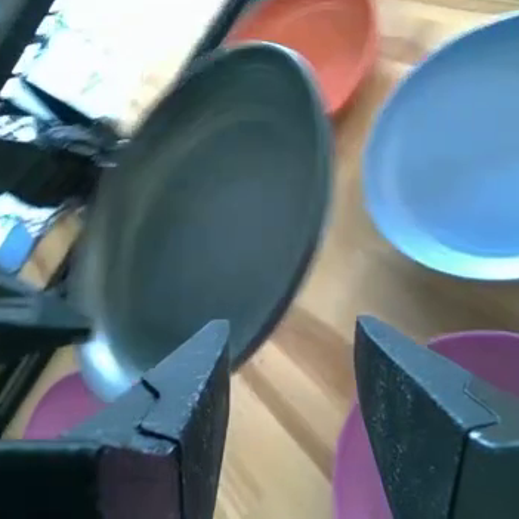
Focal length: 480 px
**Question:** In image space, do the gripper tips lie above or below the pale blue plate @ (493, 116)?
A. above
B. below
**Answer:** B.

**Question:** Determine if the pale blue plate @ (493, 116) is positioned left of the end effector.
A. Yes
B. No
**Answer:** B.

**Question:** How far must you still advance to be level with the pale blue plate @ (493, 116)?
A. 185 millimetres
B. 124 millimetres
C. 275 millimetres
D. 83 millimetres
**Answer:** C.

